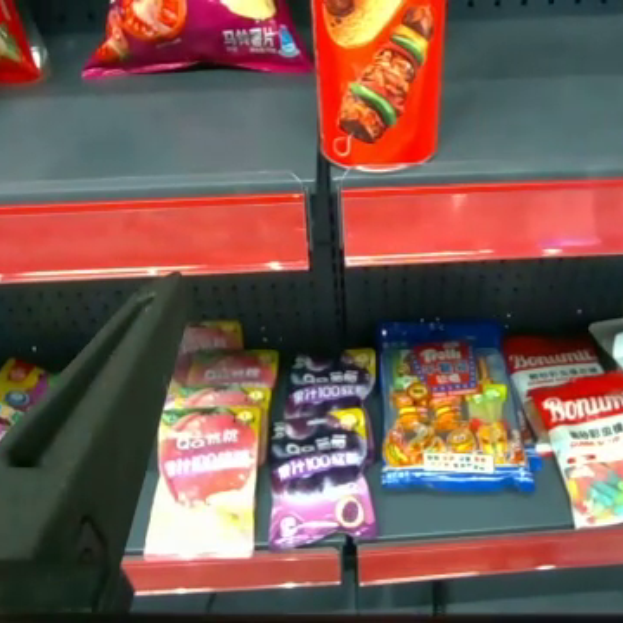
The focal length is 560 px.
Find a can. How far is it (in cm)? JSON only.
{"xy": [378, 35], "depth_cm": 25.5}
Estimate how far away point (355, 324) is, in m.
0.759
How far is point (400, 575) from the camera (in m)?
0.591
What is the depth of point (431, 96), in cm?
28.3
